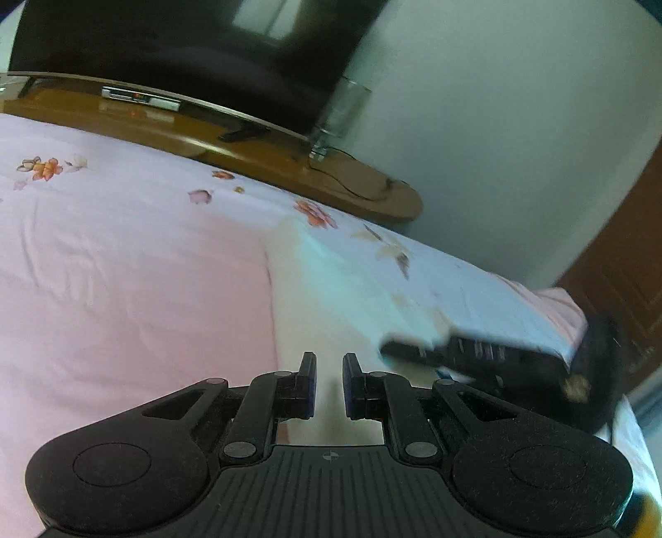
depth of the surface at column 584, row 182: 47.1 in
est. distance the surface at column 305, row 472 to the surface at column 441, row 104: 49.5 in
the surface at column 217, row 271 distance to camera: 11.0 in
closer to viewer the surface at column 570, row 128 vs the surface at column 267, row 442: the surface at column 267, row 442
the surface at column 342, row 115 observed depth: 35.7 in
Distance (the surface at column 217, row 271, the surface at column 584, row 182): 72.9 in
